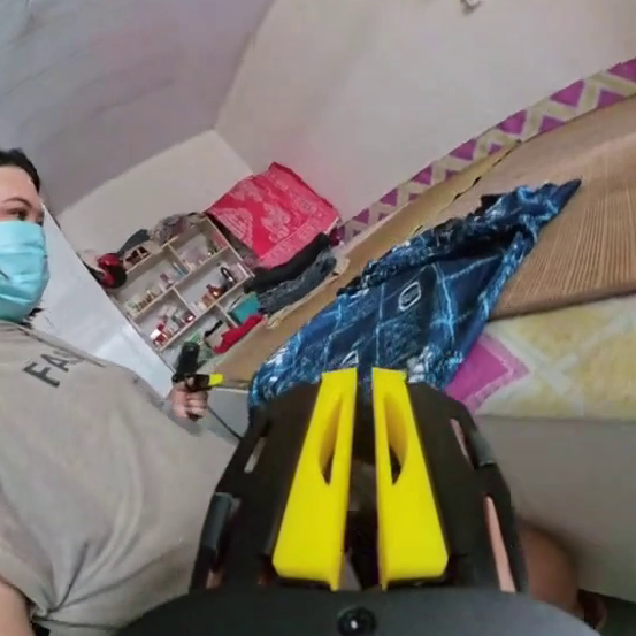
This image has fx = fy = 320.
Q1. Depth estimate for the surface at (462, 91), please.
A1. 5.7 ft

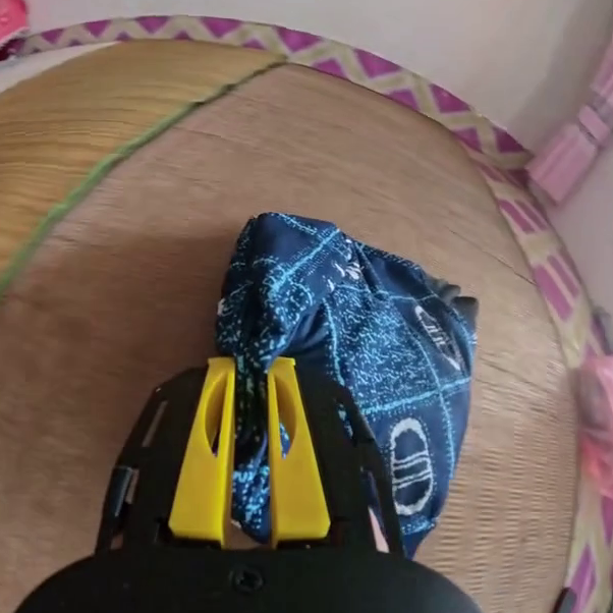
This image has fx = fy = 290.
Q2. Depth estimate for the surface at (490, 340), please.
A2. 1.5 ft

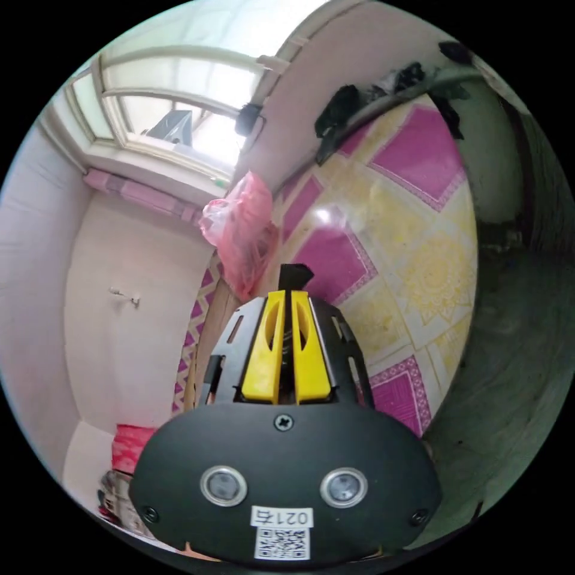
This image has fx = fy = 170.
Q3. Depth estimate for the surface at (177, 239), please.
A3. 5.7 ft

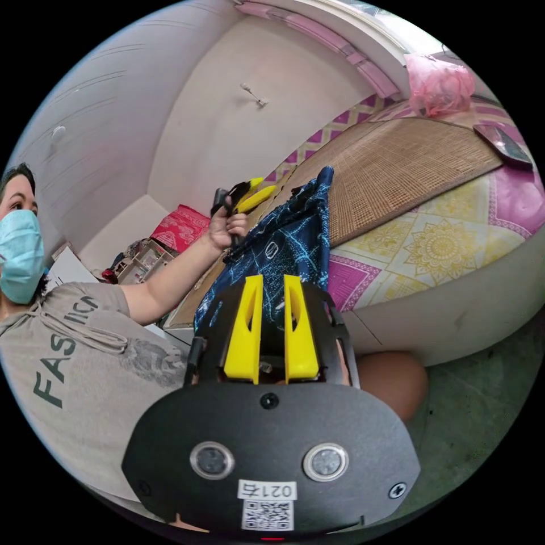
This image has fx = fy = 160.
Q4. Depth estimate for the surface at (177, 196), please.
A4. 8.6 ft

